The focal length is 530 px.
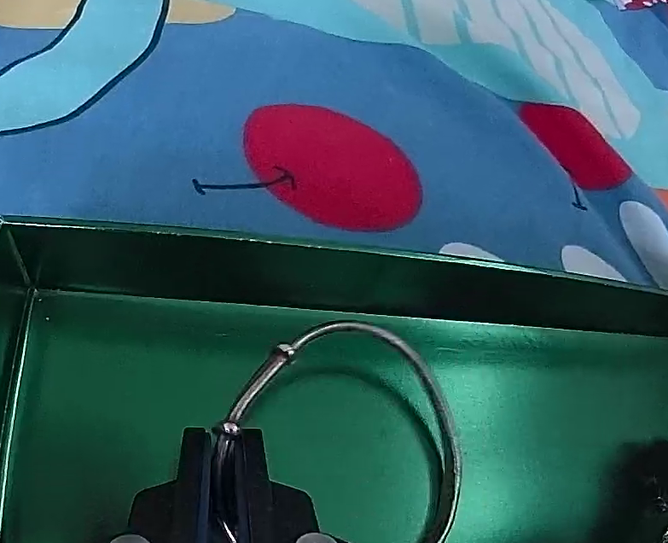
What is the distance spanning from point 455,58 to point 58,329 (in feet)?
0.720

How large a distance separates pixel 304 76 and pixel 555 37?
228 millimetres

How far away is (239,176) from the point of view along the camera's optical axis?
17.2 cm

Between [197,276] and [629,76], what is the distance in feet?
1.231

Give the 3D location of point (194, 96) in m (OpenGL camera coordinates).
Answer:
(-0.050, 0.067, -0.187)

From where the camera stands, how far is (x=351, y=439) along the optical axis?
0.137 metres

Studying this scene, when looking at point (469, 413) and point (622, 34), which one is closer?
point (469, 413)

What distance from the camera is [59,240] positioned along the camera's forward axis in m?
0.114

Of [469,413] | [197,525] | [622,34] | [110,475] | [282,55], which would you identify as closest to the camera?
[197,525]

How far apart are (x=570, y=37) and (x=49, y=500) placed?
41.8 centimetres

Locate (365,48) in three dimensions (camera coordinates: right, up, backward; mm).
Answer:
(18, 104, -232)

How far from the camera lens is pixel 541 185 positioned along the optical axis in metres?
0.213

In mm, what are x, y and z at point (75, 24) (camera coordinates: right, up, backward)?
(-111, 116, -199)

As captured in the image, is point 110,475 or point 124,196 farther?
point 124,196

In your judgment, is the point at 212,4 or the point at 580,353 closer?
the point at 580,353

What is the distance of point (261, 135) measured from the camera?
0.603 feet

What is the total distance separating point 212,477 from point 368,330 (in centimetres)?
6.5

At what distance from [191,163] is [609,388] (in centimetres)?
17.1

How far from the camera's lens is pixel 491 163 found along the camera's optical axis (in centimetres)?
21.1

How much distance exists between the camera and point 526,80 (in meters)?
0.250

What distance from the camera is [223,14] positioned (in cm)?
22.4

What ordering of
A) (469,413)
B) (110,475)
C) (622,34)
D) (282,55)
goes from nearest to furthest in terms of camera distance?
(110,475)
(469,413)
(282,55)
(622,34)

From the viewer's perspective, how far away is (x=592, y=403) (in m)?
0.170
